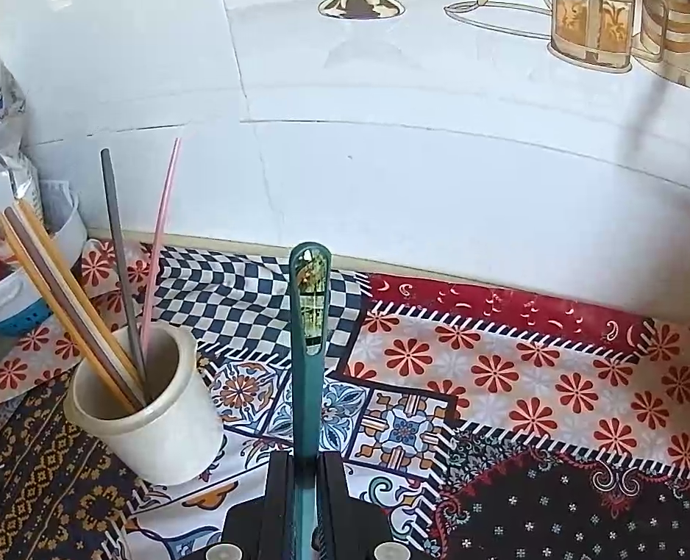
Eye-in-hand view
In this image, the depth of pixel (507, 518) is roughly 265 millimeters.
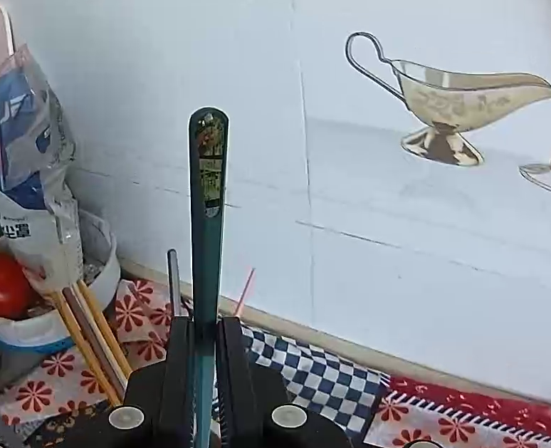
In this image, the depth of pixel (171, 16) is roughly 306 millimeters.
